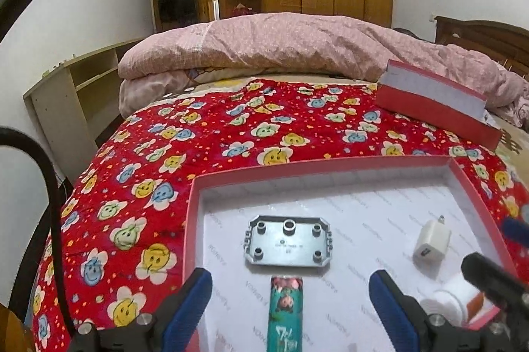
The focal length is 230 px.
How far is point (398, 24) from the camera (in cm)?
194.1
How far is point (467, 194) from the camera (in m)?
0.206
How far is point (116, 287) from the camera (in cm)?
15.4
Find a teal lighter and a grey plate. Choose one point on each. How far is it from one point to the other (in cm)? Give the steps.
Teal lighter: pixel (284, 328), depth ≈ 13.9 cm
Grey plate: pixel (274, 240), depth ≈ 18.7 cm
Difference across the image ≈ 5.4 cm
Depth difference = 18.7 − 13.9 = 4.8 cm
Total distance = √(difference across the image² + depth difference²) = √(5.4² + 4.8²) = 7.2 cm
